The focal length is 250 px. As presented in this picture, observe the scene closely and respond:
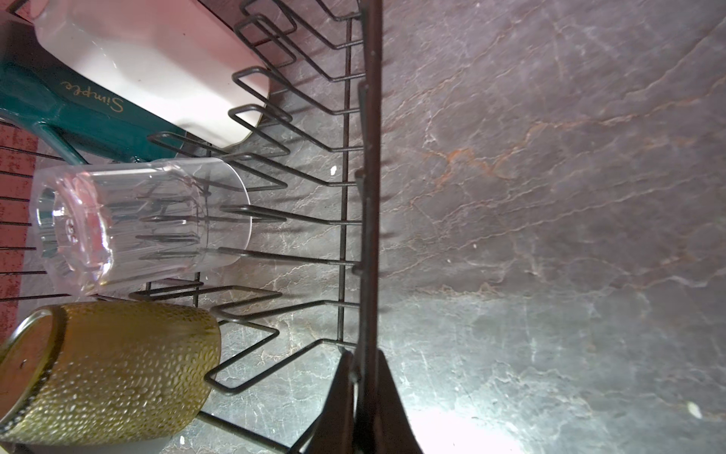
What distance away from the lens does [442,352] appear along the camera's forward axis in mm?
163

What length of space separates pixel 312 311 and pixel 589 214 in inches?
7.49

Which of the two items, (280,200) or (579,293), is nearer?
(579,293)

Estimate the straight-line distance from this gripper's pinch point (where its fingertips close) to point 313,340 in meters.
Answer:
0.119

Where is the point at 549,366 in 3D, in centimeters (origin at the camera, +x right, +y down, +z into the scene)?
(10.5, 7.5, 14.0)

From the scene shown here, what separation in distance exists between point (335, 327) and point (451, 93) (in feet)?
0.592

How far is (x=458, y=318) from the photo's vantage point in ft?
0.530

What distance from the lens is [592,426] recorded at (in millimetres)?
130

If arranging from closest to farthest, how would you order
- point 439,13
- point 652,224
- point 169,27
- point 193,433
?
point 652,224, point 169,27, point 439,13, point 193,433

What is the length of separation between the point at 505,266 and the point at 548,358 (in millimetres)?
50

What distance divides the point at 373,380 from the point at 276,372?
0.582ft

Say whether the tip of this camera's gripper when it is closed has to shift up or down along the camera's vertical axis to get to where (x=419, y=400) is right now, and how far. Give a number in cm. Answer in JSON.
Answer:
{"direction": "down", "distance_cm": 5.9}

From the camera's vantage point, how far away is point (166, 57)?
158 millimetres

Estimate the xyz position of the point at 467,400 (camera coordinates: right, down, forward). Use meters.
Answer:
(0.066, 0.102, 0.154)

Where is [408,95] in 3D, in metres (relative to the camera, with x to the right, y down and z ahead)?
(0.038, -0.089, 0.192)

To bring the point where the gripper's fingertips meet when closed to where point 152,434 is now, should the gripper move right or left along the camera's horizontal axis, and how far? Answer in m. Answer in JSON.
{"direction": "left", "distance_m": 0.103}

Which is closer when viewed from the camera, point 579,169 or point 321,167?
point 579,169

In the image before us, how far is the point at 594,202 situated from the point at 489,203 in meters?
0.052

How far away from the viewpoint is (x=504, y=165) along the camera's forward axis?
0.161m

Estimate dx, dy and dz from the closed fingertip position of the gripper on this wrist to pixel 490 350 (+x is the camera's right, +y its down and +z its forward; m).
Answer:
(0.080, 0.022, 0.058)

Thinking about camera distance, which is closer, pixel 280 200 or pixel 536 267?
pixel 536 267

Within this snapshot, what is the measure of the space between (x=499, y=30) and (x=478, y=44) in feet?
0.046

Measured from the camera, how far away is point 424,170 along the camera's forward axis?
18.1 centimetres

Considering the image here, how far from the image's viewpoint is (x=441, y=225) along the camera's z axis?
0.565 feet

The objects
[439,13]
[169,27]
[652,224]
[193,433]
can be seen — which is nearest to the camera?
[652,224]

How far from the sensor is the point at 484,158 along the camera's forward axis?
6.54 inches

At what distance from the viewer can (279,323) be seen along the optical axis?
21.6cm
